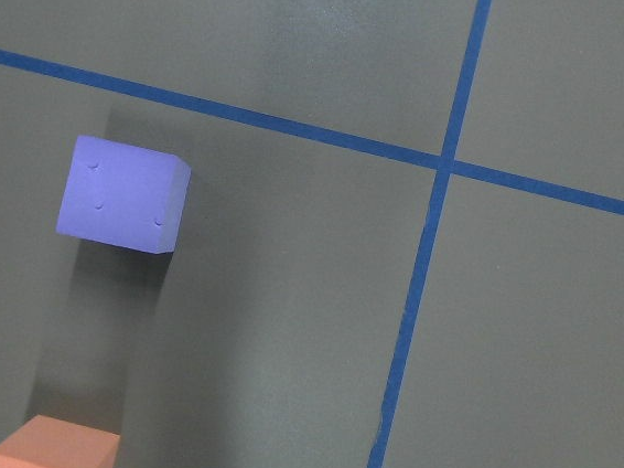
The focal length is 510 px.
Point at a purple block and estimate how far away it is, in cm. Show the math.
Position in the image: (125, 190)
Opposite edges: (114, 244), (135, 147)
Apparent span = sqrt((135 - 114)^2 + (244 - 147)^2) = 99 px
True span: about 5.9 cm
Depth = focal length * true span / apparent span = 510 * 5.9 / 99 = 30.4 cm
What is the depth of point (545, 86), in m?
0.367
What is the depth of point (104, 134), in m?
0.364
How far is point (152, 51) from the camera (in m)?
0.366
